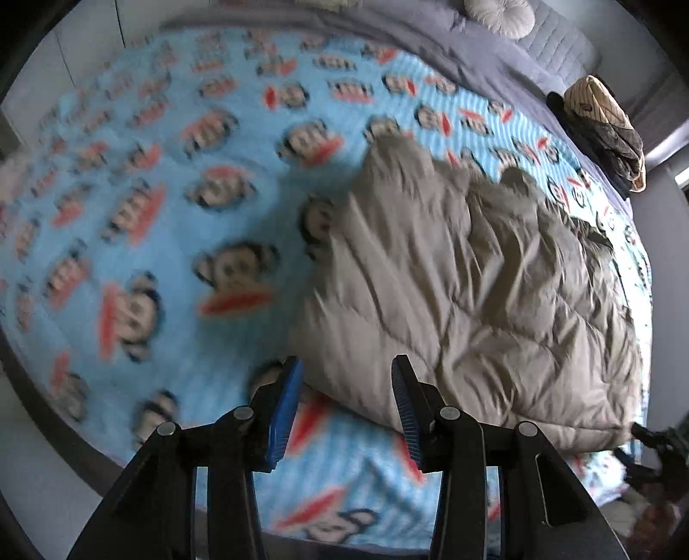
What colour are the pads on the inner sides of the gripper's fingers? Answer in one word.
Blue

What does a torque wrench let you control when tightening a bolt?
How much turning force is applied

Along the viewing direction, how far away is the grey quilted jacket located at [465, 293] (centimetres)?
That's 21.7cm.

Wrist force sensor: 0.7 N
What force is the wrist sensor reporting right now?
0.7 N

Measure how far pixel [286, 502] and the blue monkey-print blanket located at [142, 224] are from each other. In centimetres, please.
Estimated: 29.1cm.

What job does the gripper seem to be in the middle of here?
It seems to be folding or handling a piece of quilted fabric laid out on a bed.

Please verify whether the lens is less than 10cm from the blue monkey-print blanket located at [142, 224].
No

Please give distance of pixel [439, 102] from the grey quilted jacket located at [465, 293]. In centimetres, please.
Straight line: 40.2cm.

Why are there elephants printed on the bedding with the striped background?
The printed animals are monkeys, not elephants.

